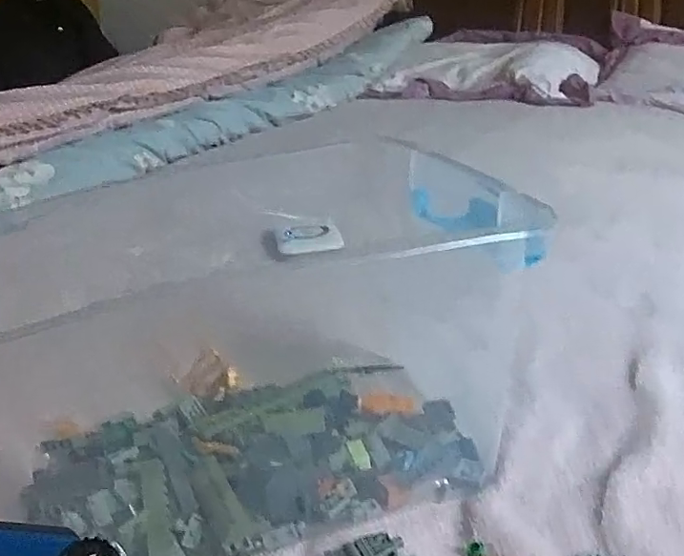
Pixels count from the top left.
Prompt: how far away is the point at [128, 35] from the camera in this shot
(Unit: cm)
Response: around 275.8 cm

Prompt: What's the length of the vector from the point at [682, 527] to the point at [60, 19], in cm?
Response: around 277.7 cm

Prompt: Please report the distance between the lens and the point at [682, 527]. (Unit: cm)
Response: around 30.0 cm

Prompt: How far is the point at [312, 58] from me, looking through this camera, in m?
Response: around 1.615 m

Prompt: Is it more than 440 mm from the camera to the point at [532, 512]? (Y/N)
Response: N

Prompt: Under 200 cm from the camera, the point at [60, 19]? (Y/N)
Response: N

